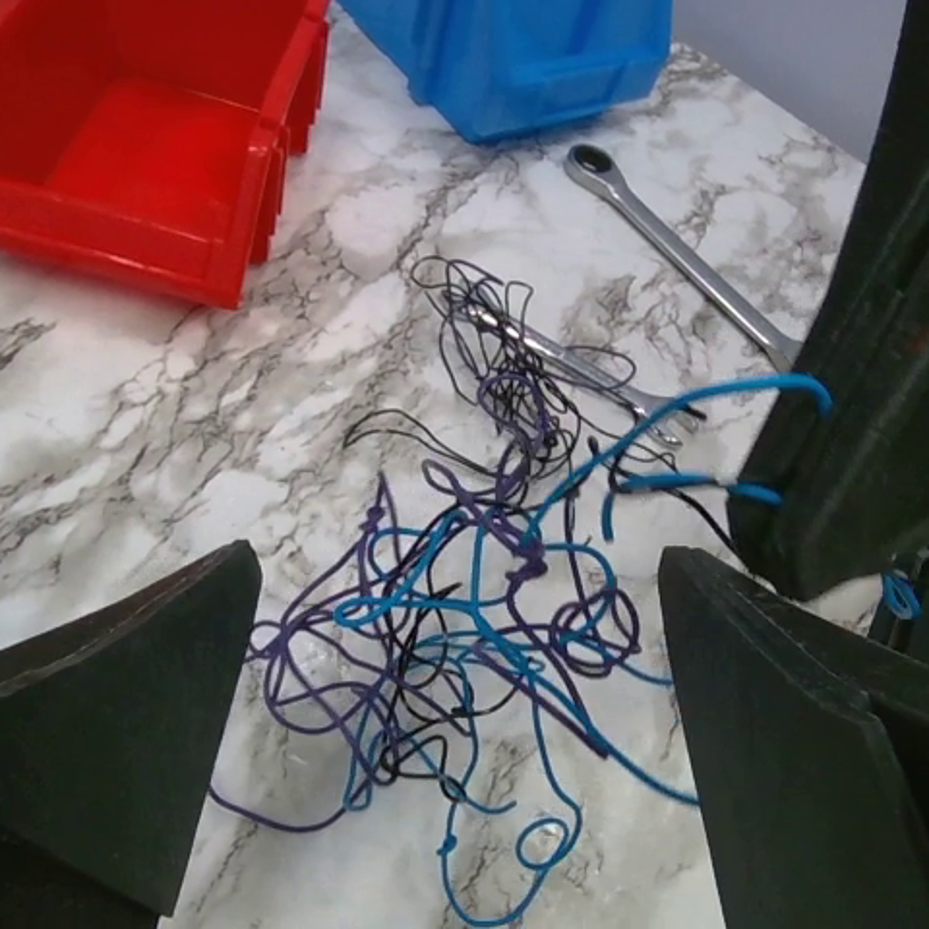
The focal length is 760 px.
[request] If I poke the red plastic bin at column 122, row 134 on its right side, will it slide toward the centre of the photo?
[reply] No.
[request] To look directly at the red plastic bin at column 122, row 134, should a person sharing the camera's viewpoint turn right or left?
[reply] Left.
